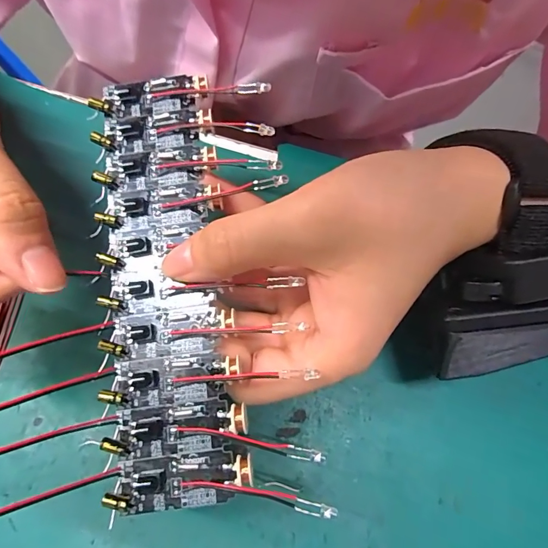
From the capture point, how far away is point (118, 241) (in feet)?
0.488

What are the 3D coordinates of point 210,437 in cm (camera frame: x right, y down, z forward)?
(-2.1, 5.3, 13.0)

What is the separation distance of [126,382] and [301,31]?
0.524ft

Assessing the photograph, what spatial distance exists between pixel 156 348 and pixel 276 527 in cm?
9.0

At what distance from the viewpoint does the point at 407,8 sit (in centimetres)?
16.3

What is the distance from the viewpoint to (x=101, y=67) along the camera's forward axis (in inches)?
9.07

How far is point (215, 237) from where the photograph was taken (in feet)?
0.409

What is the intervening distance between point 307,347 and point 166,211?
0.072 metres

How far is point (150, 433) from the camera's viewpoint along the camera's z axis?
13.2 cm

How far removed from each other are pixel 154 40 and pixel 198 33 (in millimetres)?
29

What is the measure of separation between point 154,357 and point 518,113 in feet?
0.949

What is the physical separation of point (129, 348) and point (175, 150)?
0.251 feet

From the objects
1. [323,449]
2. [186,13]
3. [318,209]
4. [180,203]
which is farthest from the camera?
[186,13]

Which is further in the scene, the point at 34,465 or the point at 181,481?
the point at 34,465

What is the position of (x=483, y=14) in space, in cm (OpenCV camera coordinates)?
(8.7, -10.7, 16.7)

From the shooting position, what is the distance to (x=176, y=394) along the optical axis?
134 mm

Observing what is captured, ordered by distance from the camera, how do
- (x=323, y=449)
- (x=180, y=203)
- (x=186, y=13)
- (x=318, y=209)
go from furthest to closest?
(x=186, y=13), (x=323, y=449), (x=180, y=203), (x=318, y=209)

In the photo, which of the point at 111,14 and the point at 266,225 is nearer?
the point at 266,225

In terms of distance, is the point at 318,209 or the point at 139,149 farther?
the point at 139,149

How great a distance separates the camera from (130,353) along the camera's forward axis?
0.139m

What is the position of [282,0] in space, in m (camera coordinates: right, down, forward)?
(0.004, -0.117, 0.173)

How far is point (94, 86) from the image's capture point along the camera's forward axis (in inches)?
14.73

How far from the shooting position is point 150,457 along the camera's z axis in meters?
0.130
